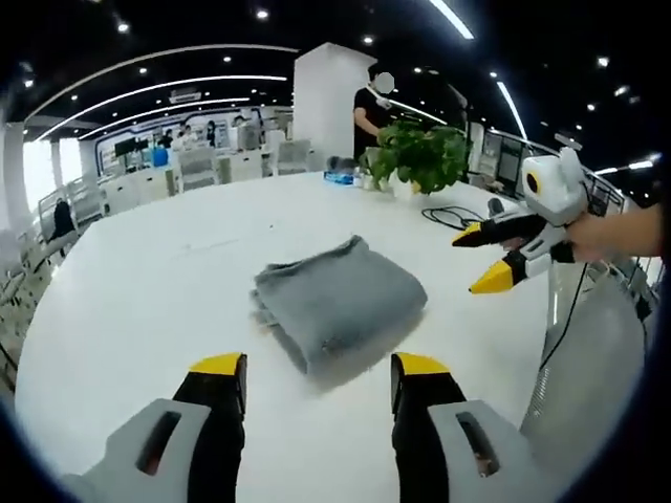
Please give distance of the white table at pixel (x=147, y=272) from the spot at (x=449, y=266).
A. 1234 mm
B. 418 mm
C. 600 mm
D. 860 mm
C
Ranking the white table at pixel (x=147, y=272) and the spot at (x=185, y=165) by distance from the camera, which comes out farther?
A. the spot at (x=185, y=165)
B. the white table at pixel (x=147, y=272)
A
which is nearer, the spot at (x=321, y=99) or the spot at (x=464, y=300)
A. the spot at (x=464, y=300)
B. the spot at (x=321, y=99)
A
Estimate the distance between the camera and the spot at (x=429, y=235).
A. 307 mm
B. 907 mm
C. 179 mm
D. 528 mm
D
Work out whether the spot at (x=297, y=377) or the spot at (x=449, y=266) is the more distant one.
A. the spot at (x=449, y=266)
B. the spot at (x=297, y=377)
A
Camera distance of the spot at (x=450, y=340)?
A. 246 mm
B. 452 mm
A
